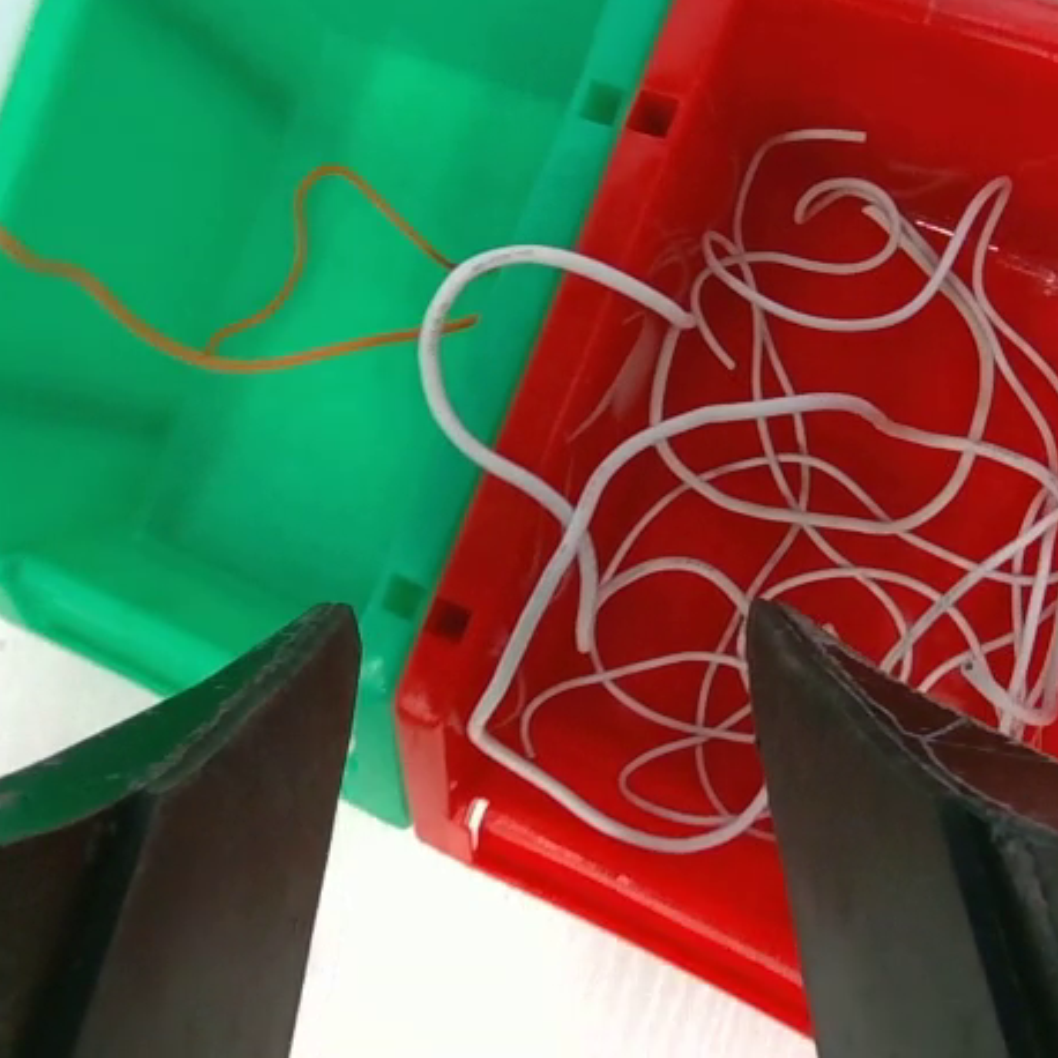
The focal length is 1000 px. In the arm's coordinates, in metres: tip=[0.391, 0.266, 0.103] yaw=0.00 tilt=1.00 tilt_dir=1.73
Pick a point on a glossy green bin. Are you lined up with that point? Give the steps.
Glossy green bin: pixel (162, 502)
Where the gripper would land if it went straight down: (590, 615)
Gap right in the image ~ -0.128 m
Gap up in the image ~ 0.029 m
Image right, in the arm's axes = (cos(yaw), sin(yaw)) = (cos(0.00), sin(0.00)) = (1.000, 0.000)
Image up, in the arm's axes = (-sin(yaw), cos(yaw)) = (0.000, 1.000)
Move = gap right * image right + gap up * image up = -0.128 * (1.000, 0.000) + 0.029 * (0.000, 1.000) = (-0.128, 0.029) m
New position = tip + move = (0.391, 0.266) + (-0.128, 0.029) = (0.263, 0.295) m
Distance to move = sqrt((-0.128)**2 + 0.029**2) = 0.131 m
Lined up (within 0.02 m)? 0.131 >= 0.02, so no
